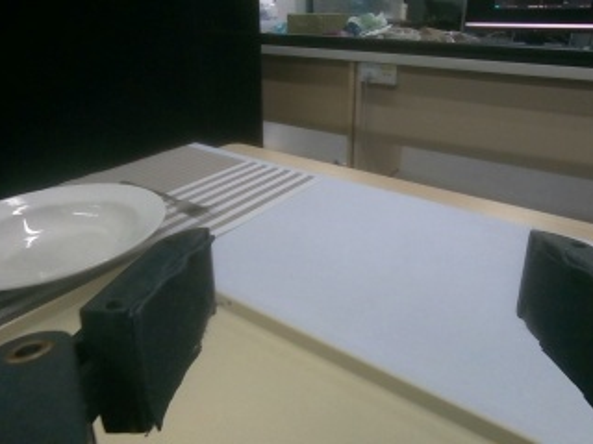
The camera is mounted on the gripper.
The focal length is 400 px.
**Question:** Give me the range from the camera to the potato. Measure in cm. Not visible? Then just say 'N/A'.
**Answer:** N/A

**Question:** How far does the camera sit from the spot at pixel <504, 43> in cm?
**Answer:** Approx. 133.0 cm

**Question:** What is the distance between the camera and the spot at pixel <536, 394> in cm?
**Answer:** Approx. 25.0 cm

